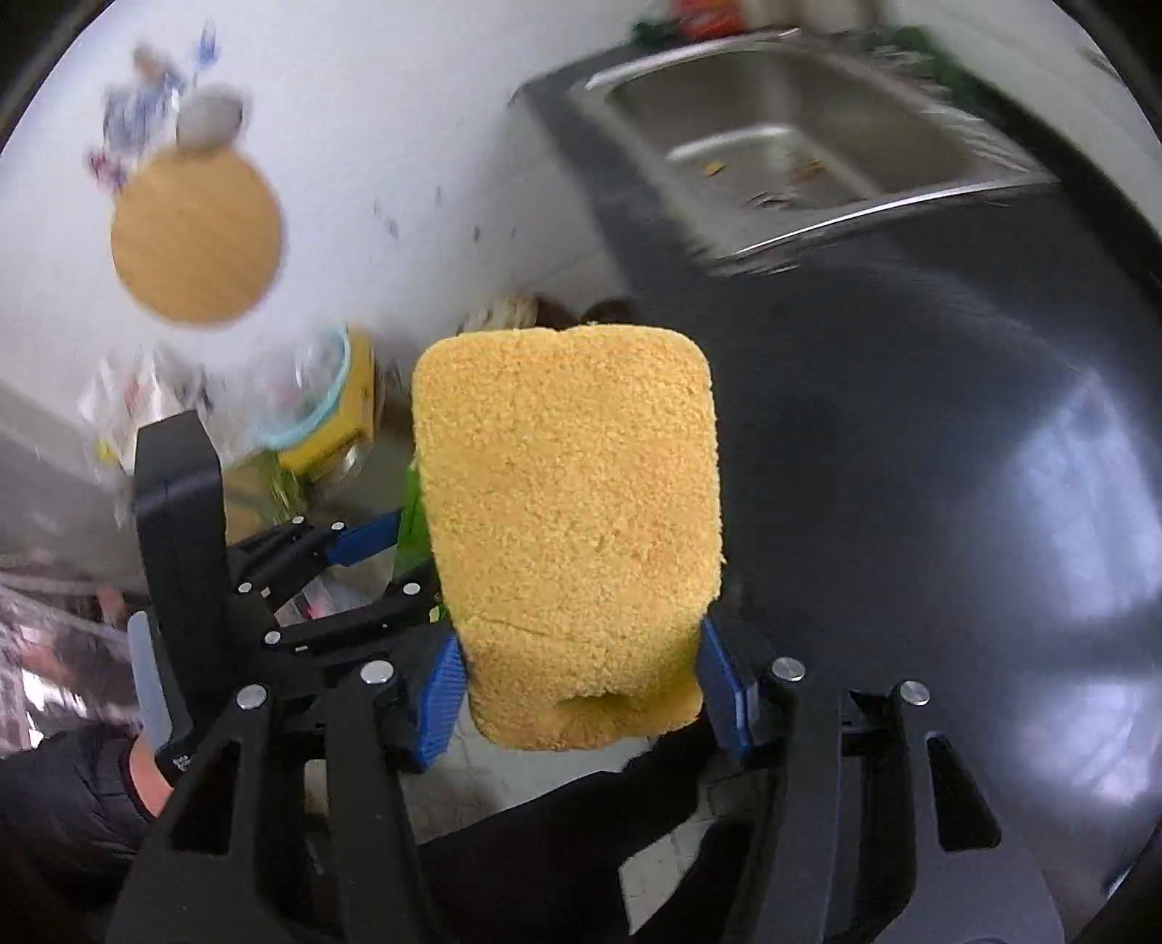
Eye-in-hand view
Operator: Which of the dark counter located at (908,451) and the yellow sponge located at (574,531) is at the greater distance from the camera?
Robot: dark counter
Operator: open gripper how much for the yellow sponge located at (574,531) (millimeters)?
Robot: 64
